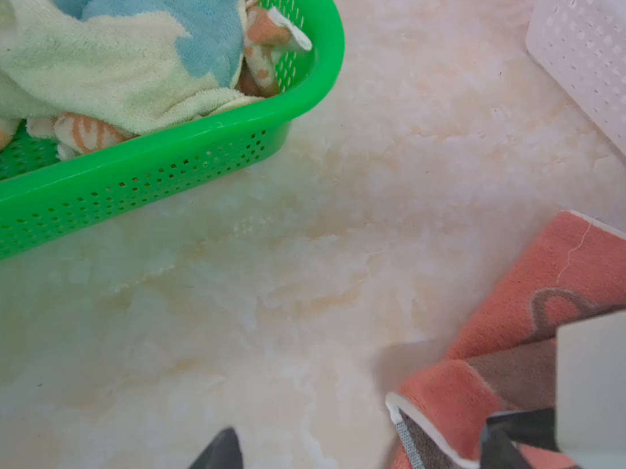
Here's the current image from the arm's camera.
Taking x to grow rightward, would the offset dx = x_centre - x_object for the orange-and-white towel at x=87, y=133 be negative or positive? positive
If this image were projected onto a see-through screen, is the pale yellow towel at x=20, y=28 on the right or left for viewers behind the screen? right
